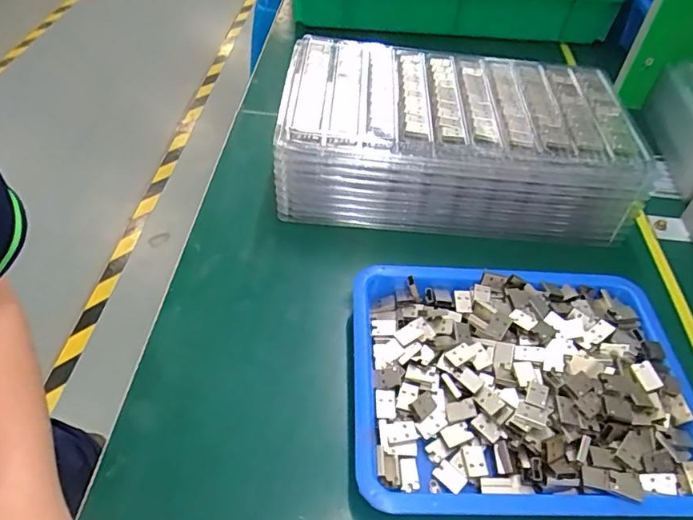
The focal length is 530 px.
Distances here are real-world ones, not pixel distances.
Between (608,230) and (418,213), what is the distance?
159 millimetres

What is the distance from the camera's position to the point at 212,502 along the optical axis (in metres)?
0.298

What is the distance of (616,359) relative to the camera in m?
0.336

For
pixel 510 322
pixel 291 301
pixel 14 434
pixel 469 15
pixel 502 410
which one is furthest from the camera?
pixel 469 15

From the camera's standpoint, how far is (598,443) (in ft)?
0.986

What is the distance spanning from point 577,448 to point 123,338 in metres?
1.268

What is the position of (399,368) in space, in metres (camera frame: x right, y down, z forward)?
(0.034, 0.069, 0.337)

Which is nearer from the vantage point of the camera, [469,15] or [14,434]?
[14,434]

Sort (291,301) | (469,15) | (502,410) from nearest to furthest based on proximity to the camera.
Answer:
(502,410) → (291,301) → (469,15)

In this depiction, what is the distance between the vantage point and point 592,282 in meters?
0.392

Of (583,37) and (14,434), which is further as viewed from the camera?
(583,37)

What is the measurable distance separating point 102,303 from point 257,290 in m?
1.056

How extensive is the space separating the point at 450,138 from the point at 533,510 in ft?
0.885

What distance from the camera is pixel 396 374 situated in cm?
33.5

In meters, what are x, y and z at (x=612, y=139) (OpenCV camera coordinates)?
(0.213, -0.096, 0.423)

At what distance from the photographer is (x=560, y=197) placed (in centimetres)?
42.0

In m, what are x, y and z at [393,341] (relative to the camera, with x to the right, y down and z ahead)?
(0.031, 0.054, 0.350)

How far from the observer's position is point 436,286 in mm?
388

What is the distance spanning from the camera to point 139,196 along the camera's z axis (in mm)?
1649

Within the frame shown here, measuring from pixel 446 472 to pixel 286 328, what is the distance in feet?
0.474

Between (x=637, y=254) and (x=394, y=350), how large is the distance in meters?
0.241

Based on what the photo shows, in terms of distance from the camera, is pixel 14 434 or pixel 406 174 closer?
pixel 14 434

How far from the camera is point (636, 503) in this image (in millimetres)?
279
